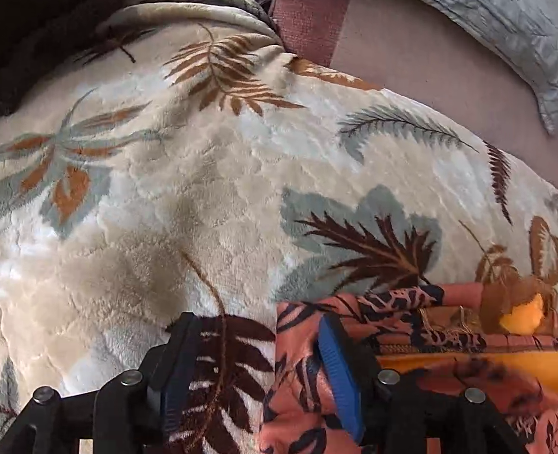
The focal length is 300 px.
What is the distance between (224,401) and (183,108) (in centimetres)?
21.8

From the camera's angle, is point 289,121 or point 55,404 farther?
point 289,121

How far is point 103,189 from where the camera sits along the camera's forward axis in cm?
16.8

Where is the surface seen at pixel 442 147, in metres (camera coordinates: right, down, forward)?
(0.203, -0.099, 0.329)

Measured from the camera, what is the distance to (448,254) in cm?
24.0

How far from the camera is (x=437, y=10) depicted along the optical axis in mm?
301

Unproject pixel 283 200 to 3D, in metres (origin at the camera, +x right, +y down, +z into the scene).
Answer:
(0.004, -0.019, 0.219)

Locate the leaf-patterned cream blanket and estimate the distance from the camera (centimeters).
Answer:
(158, 209), 17.3 centimeters

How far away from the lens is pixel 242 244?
190mm

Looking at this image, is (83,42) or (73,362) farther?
(83,42)

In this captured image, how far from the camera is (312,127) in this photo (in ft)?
0.901

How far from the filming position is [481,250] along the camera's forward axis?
10.09 inches

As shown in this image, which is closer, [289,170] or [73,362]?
[73,362]

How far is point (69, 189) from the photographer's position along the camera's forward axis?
16.8cm

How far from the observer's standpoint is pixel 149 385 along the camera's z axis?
0.068 meters

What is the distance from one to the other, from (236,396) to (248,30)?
0.403 meters

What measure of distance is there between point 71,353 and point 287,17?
0.458 meters

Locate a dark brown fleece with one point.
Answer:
(1, 16)

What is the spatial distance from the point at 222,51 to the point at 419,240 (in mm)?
271
